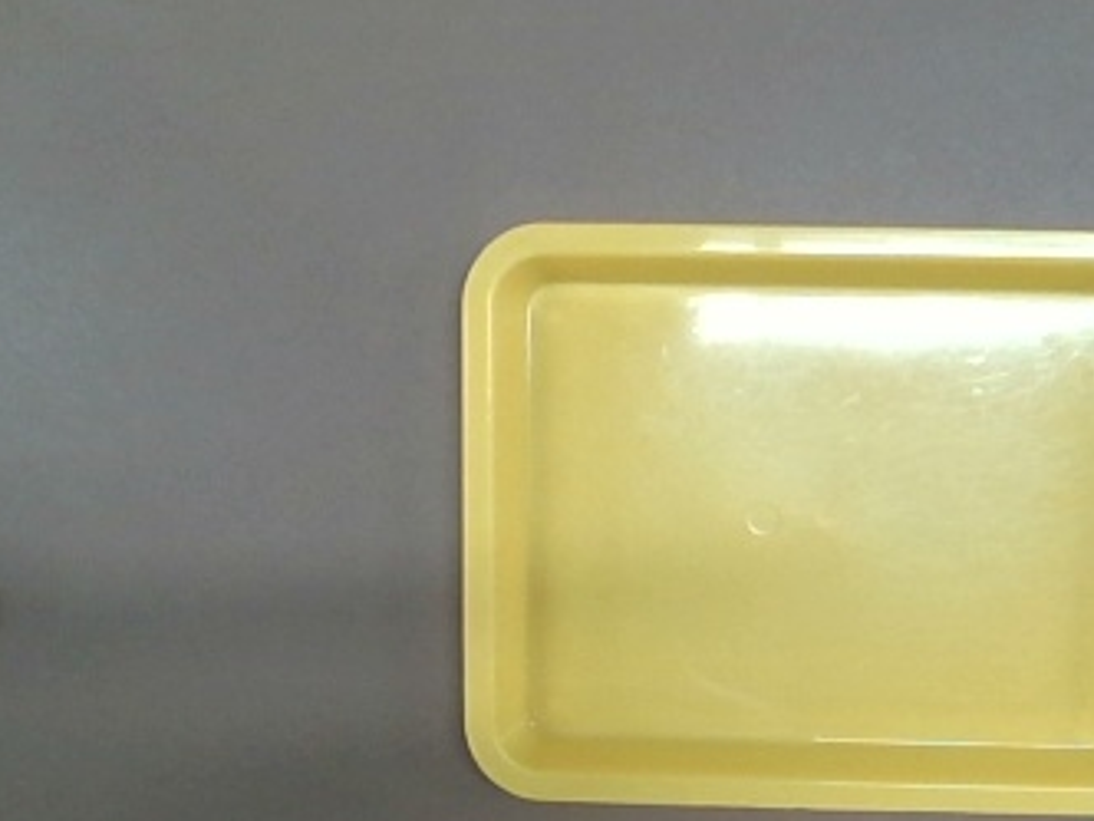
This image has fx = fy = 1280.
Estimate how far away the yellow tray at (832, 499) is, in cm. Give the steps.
Actual span ≈ 26.0 cm
Edges: (828, 805), (840, 231)
Span in pixels = √((840 - 828)² + (805 - 231)²) = 574 px
Distance from the camera = focal length × actual span / span in pixels = 1280 × 26.0 / 574 = 58.0 cm
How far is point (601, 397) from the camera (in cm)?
59.8
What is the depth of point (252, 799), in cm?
62.9
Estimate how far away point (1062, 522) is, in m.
0.60
